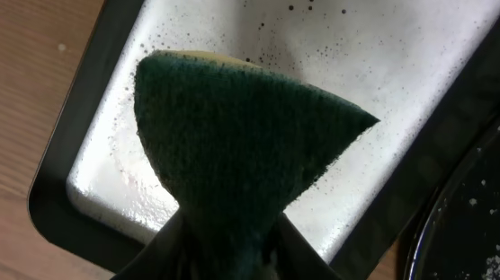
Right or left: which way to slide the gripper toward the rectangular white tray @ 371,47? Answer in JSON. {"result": "right"}
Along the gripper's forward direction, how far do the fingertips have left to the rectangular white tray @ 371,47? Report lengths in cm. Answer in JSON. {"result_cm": 9.7}
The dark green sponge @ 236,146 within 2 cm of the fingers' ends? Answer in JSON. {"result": false}
